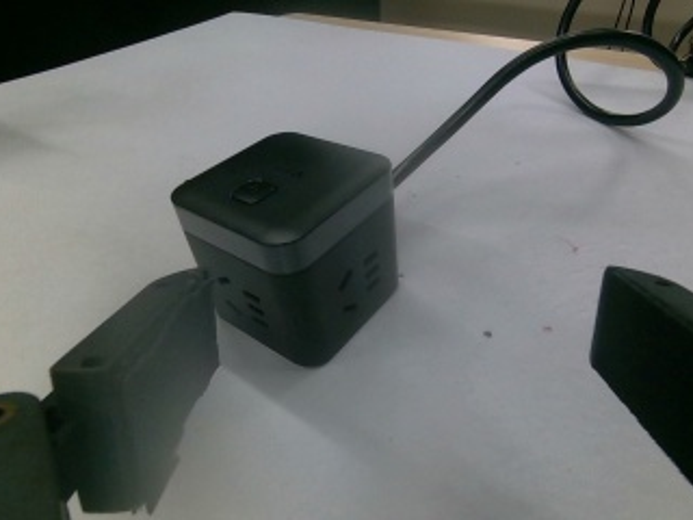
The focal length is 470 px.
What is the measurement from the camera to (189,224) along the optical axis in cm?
15.9

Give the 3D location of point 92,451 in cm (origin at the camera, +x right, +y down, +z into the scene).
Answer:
(-3.6, 2.7, 6.7)

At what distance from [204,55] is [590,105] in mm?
384

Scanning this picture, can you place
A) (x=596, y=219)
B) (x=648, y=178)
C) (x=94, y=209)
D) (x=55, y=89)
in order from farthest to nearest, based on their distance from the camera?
(x=55, y=89)
(x=94, y=209)
(x=648, y=178)
(x=596, y=219)

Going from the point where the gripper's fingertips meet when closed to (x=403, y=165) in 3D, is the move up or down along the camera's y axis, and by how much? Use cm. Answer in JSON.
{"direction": "up", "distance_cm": 5.2}

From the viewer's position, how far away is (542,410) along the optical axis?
0.479 feet

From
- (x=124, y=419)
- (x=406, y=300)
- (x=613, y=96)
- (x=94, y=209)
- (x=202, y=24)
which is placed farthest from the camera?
(x=202, y=24)

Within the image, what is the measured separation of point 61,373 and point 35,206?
26.7 cm

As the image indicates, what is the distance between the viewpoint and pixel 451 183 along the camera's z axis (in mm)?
254

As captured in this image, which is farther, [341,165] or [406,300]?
[406,300]

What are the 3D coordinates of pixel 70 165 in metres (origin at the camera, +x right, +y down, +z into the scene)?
(-0.187, -0.064, 0.322)

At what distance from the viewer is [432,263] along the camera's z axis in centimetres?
20.5

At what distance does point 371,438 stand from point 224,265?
7.4 centimetres

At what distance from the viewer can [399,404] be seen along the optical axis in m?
0.154

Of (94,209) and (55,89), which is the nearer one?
(94,209)

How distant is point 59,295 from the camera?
0.711ft

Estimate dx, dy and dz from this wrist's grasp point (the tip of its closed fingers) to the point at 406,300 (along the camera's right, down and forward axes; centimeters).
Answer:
(1.1, 0.8, 7.8)

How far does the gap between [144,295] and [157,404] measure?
0.072 feet

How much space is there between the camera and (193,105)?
38.5 cm

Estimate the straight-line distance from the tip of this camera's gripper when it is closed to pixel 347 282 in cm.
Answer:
5.1

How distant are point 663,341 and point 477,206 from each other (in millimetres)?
164

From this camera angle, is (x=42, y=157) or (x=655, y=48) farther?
(x=42, y=157)

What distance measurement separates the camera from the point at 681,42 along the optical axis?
1.183 ft

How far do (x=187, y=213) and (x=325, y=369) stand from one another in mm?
72

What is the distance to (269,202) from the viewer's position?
0.487ft

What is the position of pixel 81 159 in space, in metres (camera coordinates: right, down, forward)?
(-0.183, -0.070, 0.329)

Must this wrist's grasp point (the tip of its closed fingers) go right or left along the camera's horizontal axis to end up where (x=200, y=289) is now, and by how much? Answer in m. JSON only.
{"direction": "left", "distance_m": 0.041}
